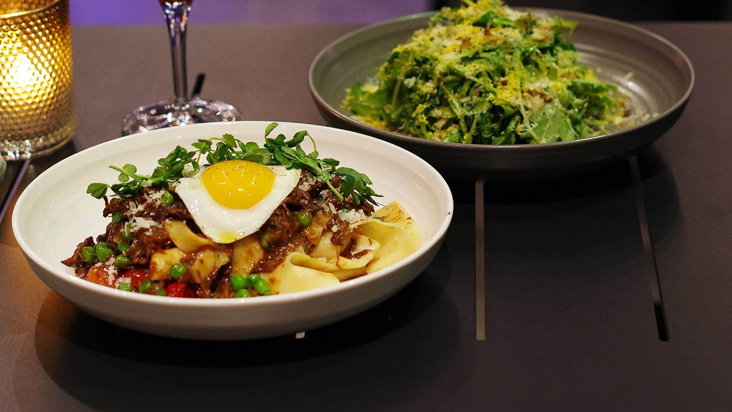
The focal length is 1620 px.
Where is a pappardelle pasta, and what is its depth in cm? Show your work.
Position in the image: (241, 222)
Edges: (63, 262), (408, 216)
Size in the image = √((408 - 63)² + (262 - 216)²) = 348 px
Real size ≈ 18.2 cm
Depth = focal length × real size / size in the image = 1620 × 18.2 / 348 = 84.7 cm
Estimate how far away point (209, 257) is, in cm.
82.7
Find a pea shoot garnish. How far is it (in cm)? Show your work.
Position in the image: (245, 154)
Edges: (89, 185), (366, 177)
Size in the image = √((366 - 89)² + (185 - 177)²) = 277 px
Real size ≈ 14.9 cm
Depth = focal length × real size / size in the image = 1620 × 14.9 / 277 = 87.1 cm
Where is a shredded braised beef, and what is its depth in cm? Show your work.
Position in the image: (154, 236)
Edges: (64, 259), (373, 210)
Size in the image = √((373 - 64)² + (259 - 210)²) = 313 px
Real size ≈ 16.3 cm
Depth = focal length × real size / size in the image = 1620 × 16.3 / 313 = 84.4 cm
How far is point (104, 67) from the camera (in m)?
1.21
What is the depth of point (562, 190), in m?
0.97
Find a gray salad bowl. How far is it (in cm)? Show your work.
Position in the image: (597, 52)
Edges: (312, 95), (689, 95)
Size in the image = 689 - 312 = 377 px
Real size ≈ 24.6 cm
Depth = focal length × real size / size in the image = 1620 × 24.6 / 377 = 105.7 cm
